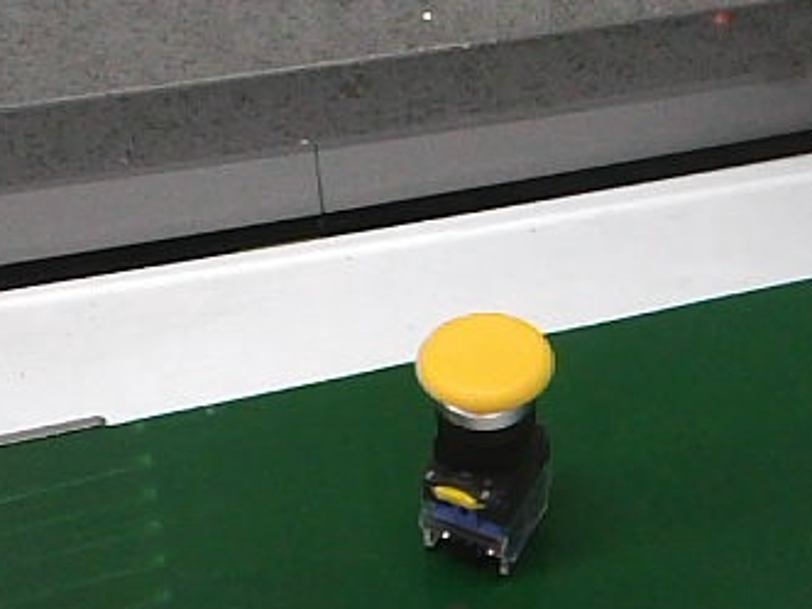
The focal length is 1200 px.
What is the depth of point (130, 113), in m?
0.54
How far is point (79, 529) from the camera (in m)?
0.39
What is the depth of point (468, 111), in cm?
58.0
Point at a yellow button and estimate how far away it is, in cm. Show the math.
Location: (483, 365)
Endpoints: (419, 380), (550, 347)
Size in pixels = √((550 - 419)² + (380 - 347)²) = 135 px
True size ≈ 3.5 cm
Depth = focal length × true size / size in pixels = 1200 × 3.5 / 135 = 31.1 cm
